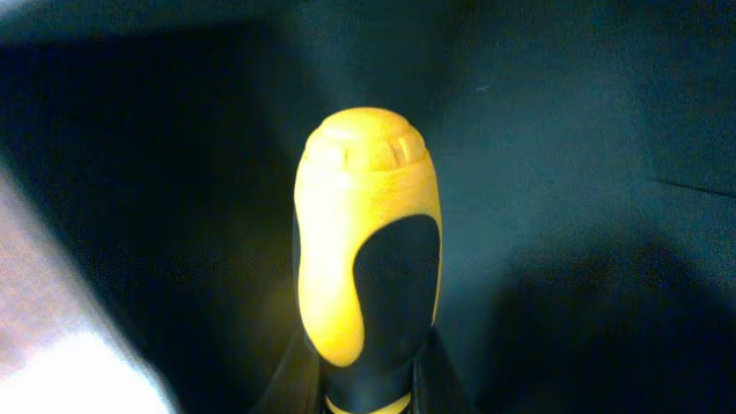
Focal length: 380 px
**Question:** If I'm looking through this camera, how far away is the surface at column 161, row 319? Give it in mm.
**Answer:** About 118 millimetres

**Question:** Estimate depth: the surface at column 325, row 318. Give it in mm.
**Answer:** About 72 millimetres

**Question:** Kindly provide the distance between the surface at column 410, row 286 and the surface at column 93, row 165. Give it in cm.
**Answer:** About 10 centimetres

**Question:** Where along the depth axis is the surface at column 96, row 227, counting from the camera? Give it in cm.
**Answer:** About 11 centimetres

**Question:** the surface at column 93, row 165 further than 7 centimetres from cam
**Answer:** Yep

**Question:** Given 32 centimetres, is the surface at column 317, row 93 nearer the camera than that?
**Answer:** Yep

